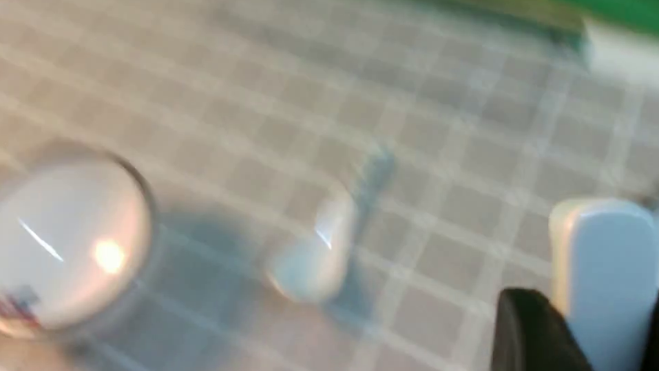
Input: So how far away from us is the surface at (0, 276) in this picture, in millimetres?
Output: 366 millimetres
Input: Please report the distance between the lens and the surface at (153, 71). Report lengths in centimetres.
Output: 46.9 centimetres
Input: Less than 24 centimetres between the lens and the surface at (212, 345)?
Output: no
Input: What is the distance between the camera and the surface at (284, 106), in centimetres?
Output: 43.8 centimetres
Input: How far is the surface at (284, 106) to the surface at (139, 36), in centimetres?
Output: 13.8 centimetres
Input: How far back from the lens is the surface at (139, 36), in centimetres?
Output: 48.7 centimetres
